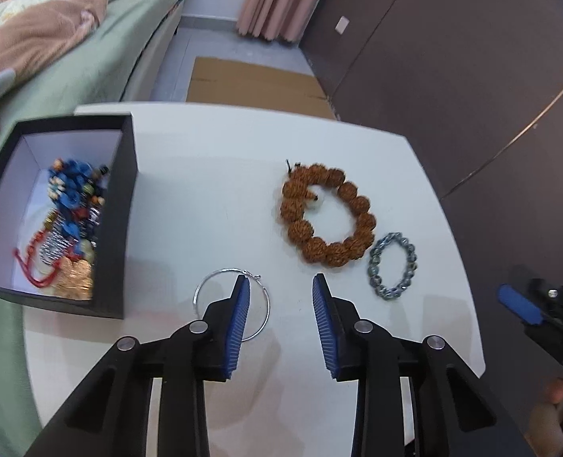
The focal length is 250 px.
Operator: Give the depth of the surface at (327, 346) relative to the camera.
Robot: 8.2 centimetres.
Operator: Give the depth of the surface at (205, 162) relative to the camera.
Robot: 19.5 centimetres.
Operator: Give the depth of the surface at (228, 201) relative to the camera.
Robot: 18.7 centimetres.
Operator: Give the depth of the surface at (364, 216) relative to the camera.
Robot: 21.2 centimetres.
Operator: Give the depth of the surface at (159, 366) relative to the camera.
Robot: 6.3 centimetres.
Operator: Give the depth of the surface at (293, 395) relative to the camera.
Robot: 14.0 centimetres.
